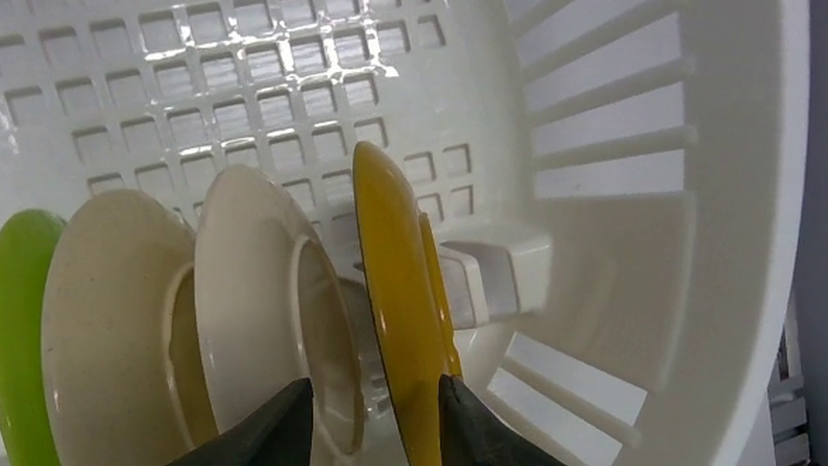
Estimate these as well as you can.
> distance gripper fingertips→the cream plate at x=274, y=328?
~3.2 cm
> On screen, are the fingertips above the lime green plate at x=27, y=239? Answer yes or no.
no
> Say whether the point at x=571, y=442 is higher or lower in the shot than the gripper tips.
lower
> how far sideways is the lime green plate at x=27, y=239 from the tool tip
left 10.4 cm
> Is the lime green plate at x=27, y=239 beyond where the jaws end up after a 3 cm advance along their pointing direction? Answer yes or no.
yes
